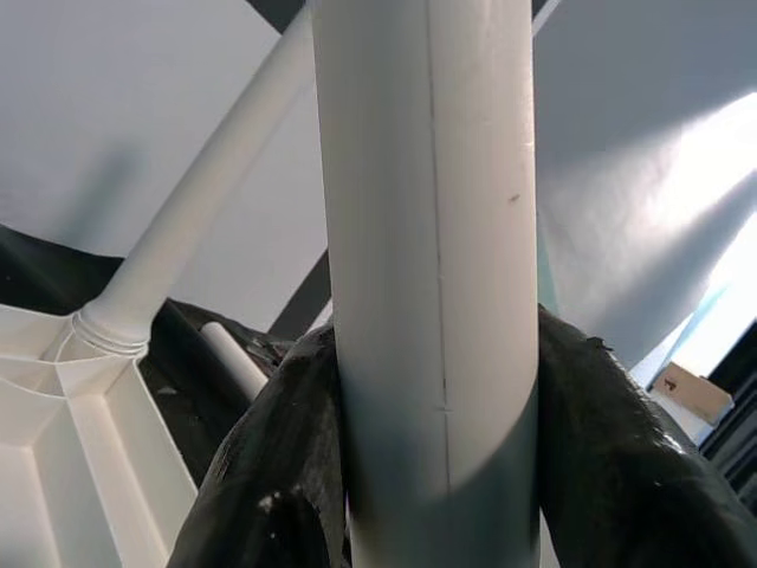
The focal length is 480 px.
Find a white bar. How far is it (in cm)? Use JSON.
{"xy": [424, 79], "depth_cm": 6.3}
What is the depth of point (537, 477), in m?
0.074
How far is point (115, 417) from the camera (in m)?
0.356
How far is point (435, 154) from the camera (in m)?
0.064
